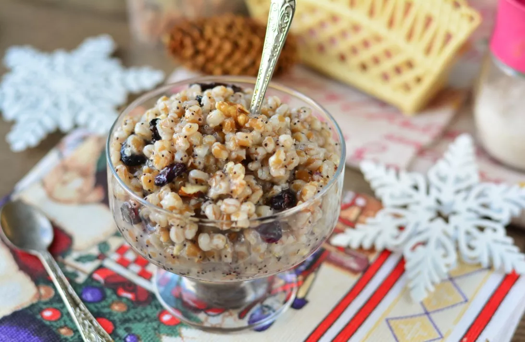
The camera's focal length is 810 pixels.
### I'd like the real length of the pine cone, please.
8.2 cm

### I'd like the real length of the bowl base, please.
6.2 cm

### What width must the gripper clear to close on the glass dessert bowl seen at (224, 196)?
10.2 cm

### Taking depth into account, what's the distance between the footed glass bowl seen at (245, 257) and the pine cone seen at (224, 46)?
20.9 cm

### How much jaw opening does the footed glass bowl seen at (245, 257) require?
10.5 cm

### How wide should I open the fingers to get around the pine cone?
3.7 cm

